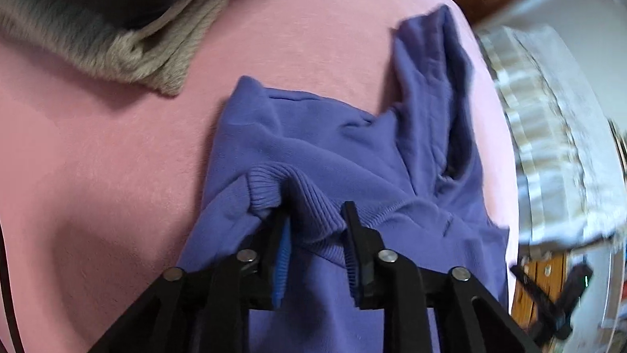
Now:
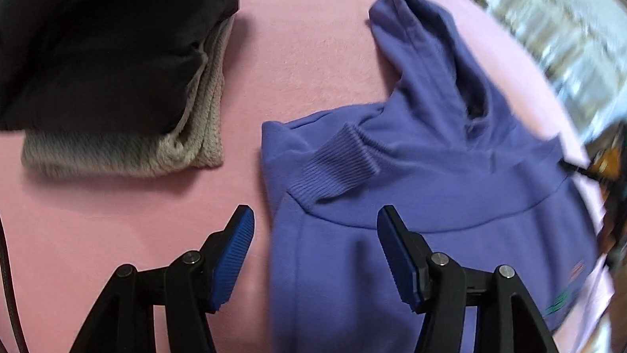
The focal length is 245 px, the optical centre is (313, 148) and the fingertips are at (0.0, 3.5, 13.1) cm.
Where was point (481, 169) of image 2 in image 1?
[437, 229]
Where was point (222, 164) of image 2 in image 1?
[176, 96]
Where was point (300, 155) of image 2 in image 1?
[267, 136]
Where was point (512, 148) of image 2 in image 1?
[465, 220]
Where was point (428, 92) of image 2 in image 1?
[421, 130]
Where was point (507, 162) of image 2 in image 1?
[460, 233]
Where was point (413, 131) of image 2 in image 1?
[390, 161]
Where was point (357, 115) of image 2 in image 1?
[343, 116]
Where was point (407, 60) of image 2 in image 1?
[416, 88]
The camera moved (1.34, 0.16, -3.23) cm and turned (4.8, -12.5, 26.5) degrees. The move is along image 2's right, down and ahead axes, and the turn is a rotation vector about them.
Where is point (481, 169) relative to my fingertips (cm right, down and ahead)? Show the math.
Match in image 1: (437, 229)
Lens distortion: too large to triangulate
Depth ≈ 19.9 cm
Right of the camera ≈ 16.6 cm
Down from the camera ≈ 2.0 cm
From the fingertips = (right, down, depth) - fingertips = (16.6, 2.0, 19.9) - (0.0, 3.5, 13.1) = (16.6, -1.5, 6.8) cm
Between the fingers? no
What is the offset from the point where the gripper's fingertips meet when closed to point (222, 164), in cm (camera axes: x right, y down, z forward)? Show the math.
Match in image 1: (176, 96)
Lens distortion: too large to triangulate
Depth ≈ 17.7 cm
Right of the camera ≈ -6.9 cm
Down from the camera ≈ 1.2 cm
From the fingertips = (right, down, depth) - fingertips = (-6.9, 1.2, 17.7) - (0.0, 3.5, 13.1) = (-6.9, -2.3, 4.6) cm
Between the fingers? no
